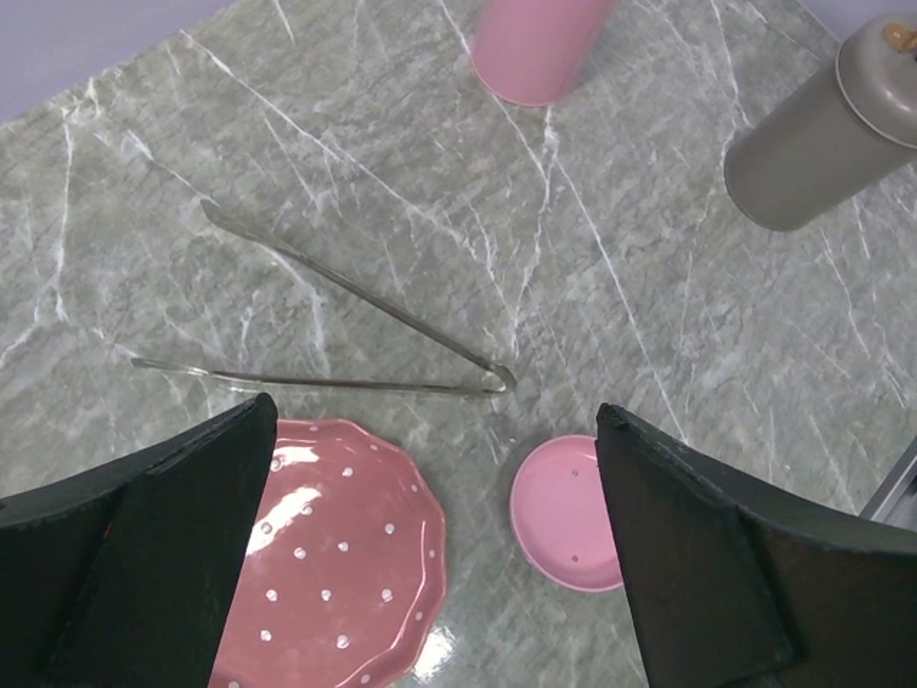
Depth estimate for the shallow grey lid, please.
39.3cm or so.
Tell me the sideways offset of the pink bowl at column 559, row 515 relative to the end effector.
Roughly 8.3cm to the right for the pink bowl at column 559, row 515.
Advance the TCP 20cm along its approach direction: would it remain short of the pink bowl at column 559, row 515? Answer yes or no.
No.
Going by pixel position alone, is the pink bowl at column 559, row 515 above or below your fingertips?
The pink bowl at column 559, row 515 appears below the fingertips in the photo.
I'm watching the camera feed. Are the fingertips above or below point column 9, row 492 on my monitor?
In the photo, the fingertips are above point column 9, row 492.
